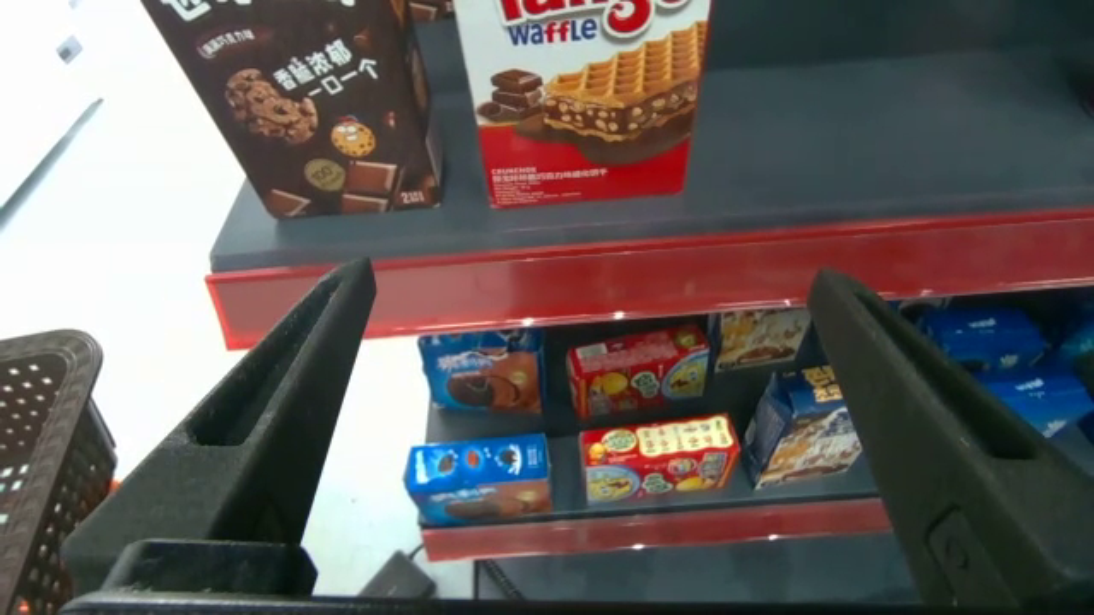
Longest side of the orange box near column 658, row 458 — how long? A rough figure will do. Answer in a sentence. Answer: It's about 15 cm long.
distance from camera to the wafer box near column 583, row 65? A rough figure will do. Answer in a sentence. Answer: Its depth is about 22 cm.
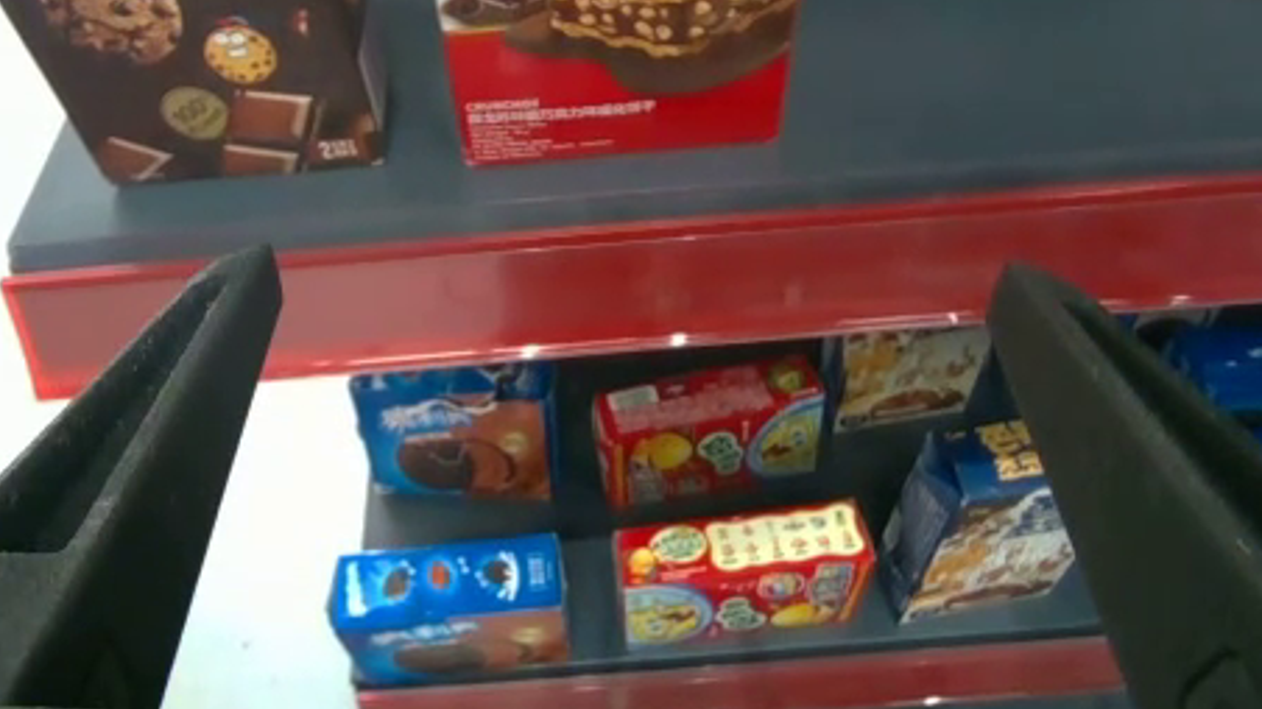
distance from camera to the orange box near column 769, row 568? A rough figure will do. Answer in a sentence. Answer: Its depth is about 52 cm.
